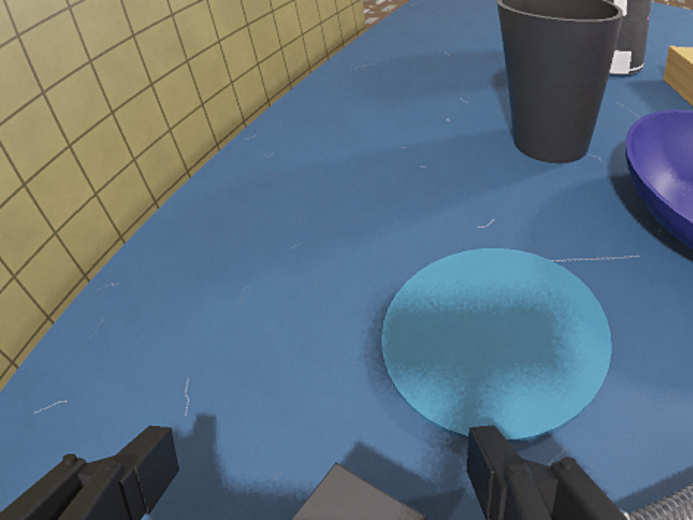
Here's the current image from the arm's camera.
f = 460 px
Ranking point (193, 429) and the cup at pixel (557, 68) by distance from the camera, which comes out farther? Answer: The cup at pixel (557, 68).
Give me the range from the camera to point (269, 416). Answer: 180 mm.
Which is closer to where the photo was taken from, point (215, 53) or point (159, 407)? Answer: Point (159, 407).
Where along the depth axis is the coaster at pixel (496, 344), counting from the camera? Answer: 180 mm.
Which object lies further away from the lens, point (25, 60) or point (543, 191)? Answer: Point (25, 60).
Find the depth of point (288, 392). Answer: 187 mm.
